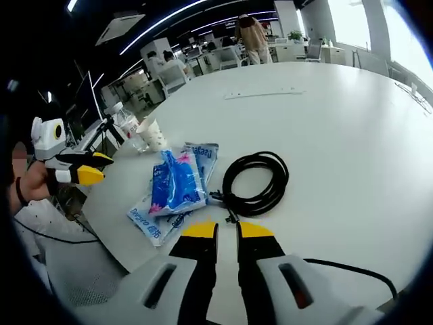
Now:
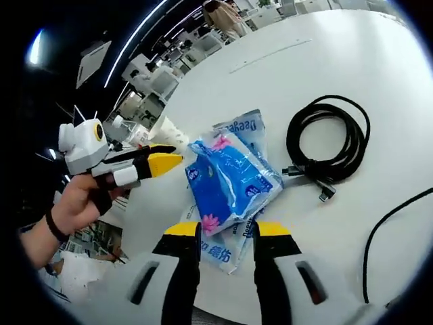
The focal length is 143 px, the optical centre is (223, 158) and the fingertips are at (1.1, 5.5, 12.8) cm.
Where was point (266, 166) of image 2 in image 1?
[203, 186]
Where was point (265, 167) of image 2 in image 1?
[202, 186]
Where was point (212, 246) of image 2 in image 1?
[151, 225]
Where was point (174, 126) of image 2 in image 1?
[158, 129]
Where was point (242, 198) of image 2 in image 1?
[179, 200]
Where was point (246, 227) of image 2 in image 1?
[175, 220]
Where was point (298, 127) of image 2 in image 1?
[241, 167]
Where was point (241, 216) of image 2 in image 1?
[171, 209]
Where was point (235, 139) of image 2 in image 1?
[193, 159]
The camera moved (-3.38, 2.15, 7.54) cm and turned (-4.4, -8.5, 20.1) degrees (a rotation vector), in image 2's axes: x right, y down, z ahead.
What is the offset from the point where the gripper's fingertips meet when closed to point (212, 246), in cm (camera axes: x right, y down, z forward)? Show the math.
Match in image 1: (151, 225)
Lens distortion: too large to triangulate
Estimated depth ≈ 14.8 cm
Right of the camera ≈ -1.3 cm
Down from the camera ≈ 10.6 cm
Offset = (right, down, depth) - fingertips = (-1.3, 10.6, 14.8) - (1.1, 5.5, 12.8) = (-2.4, 5.1, 2.0) cm
Would closing now pinch that exact spot? no
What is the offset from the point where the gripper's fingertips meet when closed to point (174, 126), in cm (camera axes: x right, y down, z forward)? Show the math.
Match in image 1: (158, 129)
Lens distortion: too large to triangulate
Estimated depth ≈ 29.9 cm
Right of the camera ≈ -10.8 cm
Down from the camera ≈ -7.1 cm
Offset = (right, down, depth) - fingertips = (-10.8, -7.1, 29.9) - (1.1, 5.5, 12.8) = (-11.9, -12.6, 17.1) cm
Would closing now pinch that exact spot? no
